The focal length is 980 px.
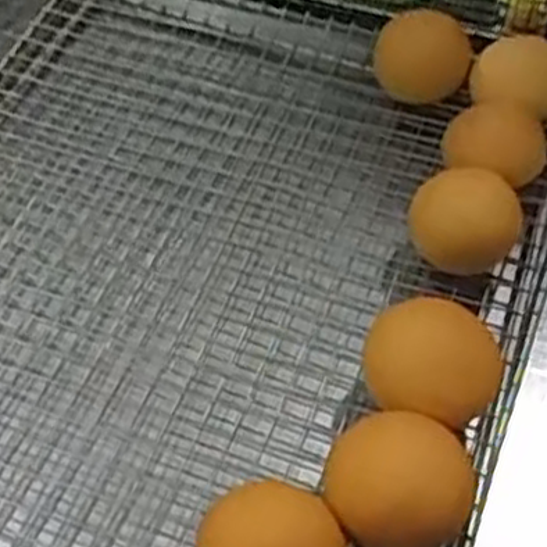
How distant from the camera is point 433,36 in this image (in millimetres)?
744

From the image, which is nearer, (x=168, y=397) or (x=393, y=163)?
(x=168, y=397)

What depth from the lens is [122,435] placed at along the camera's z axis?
587mm

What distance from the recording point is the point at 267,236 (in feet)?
2.28

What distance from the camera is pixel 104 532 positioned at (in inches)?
21.57

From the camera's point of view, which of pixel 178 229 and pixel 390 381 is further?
pixel 178 229

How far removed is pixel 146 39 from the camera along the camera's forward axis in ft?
2.67

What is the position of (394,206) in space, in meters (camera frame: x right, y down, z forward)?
(0.087, -0.048, 0.699)

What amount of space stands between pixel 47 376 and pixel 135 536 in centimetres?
12.4

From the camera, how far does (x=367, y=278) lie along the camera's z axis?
660 mm

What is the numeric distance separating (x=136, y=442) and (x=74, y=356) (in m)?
0.08

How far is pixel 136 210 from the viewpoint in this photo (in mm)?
706

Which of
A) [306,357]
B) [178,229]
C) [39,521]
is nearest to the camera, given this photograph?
[39,521]

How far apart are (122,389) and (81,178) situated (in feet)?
0.60

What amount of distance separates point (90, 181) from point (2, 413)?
0.19 m

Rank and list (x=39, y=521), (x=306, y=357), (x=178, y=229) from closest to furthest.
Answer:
(x=39, y=521)
(x=306, y=357)
(x=178, y=229)

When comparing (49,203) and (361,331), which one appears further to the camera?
(49,203)

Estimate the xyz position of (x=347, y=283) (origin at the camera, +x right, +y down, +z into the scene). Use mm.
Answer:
(50, 7, 663)

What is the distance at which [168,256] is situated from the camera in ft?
2.24

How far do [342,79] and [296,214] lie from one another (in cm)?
14.2

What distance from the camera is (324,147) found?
2.428 ft

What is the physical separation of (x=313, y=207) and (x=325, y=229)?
2.2 centimetres

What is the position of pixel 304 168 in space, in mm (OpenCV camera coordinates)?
(23, -77, 731)
